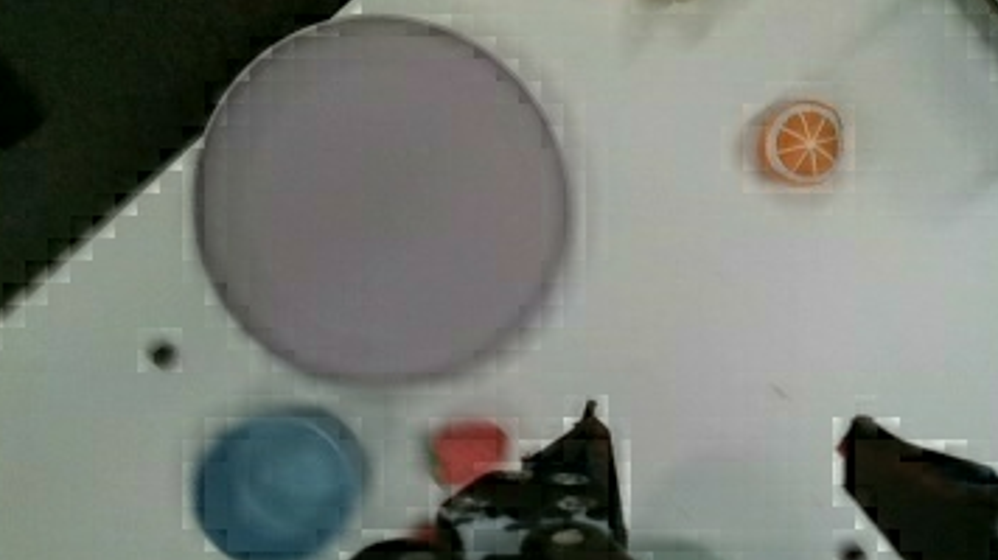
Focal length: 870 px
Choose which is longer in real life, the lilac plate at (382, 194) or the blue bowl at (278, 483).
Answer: The lilac plate
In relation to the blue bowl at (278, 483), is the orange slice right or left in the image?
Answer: Right
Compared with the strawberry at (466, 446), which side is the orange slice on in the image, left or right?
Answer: Right
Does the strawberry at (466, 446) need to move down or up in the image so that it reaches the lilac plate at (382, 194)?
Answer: Up
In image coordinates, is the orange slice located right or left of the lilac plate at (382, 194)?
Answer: Right
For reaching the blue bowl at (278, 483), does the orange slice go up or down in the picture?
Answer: Down
